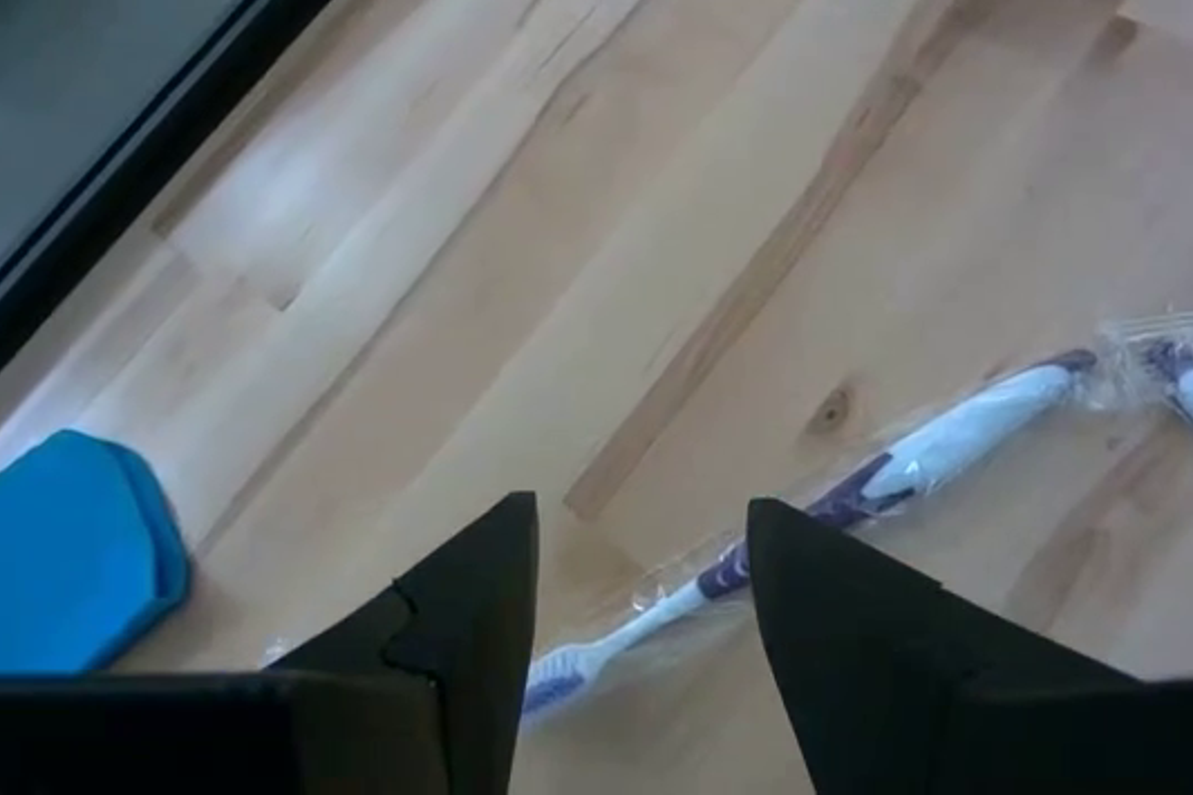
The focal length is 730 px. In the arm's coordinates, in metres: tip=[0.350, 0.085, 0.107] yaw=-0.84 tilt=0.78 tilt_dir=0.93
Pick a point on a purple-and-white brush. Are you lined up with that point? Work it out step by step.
Purple-and-white brush: pixel (860, 471)
Where the gripper would land, going straight down: (686, 606)
Offset right in the image ≈ 0.049 m
Offset up in the image ≈ 0.032 m
Image right, in the arm's axes = (cos(yaw), sin(yaw)) = (cos(-0.84), sin(-0.84)) = (0.667, -0.745)
Image up, in the arm's axes = (-sin(yaw), cos(yaw)) = (0.745, 0.667)
Move = offset right × image right + offset up × image up = 0.049 × (0.667, -0.745) + 0.032 × (0.745, 0.667) = (0.057, -0.015) m
New position = tip + move = (0.350, 0.085) + (0.057, -0.015) = (0.407, 0.070) m
Distance to move = √(0.057² + (-0.015)²) = 0.059 m
Lined up (within 0.02 m)? 0.059 ≥ 0.02, so no
